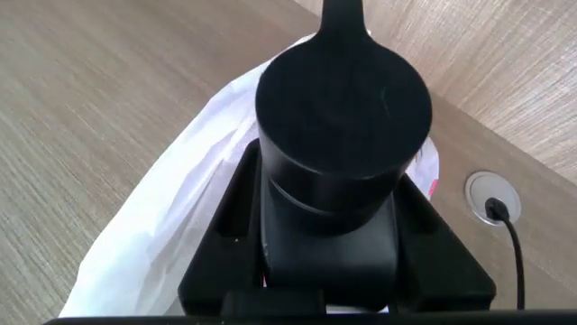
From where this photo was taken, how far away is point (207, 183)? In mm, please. 254 millimetres
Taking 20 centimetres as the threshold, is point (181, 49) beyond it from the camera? yep
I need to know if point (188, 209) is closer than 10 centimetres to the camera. nope
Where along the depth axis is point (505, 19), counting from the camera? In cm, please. 25.2 centimetres
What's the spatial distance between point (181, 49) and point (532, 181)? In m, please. 0.417 metres
